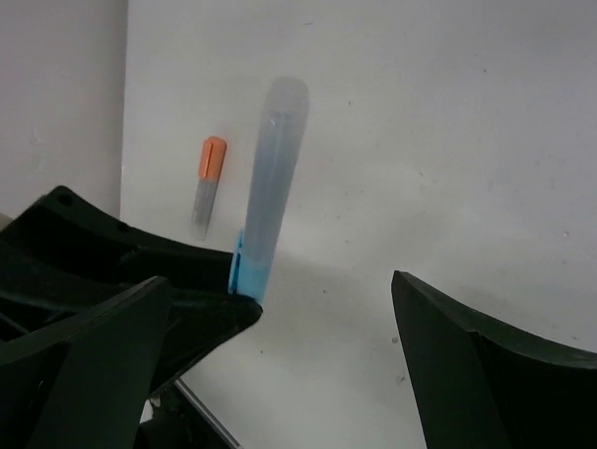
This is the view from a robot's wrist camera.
Question: How far back from the lens is the spot at pixel 366,194? (in cm) No need to be exact.
Answer: The camera is 28 centimeters from the spot at pixel 366,194.

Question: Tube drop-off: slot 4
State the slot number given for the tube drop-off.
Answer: The tube drop-off is slot 4.

Question: Which one is deeper in the image, the orange-capped pen @ 209,179 or the spot at pixel 424,394?
Answer: Probably the orange-capped pen @ 209,179.

Question: Tell me how far into the scene the spot at pixel 555,12 sits, measured from the camera. (in cm) No need to be exact.
Answer: It's about 19 centimeters away.

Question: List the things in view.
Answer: Translucent tube, small orange-capped item, black gripper, pale surface

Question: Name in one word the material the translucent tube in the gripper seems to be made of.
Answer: Plastic

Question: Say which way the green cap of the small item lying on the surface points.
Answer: The cap is orange, not green.

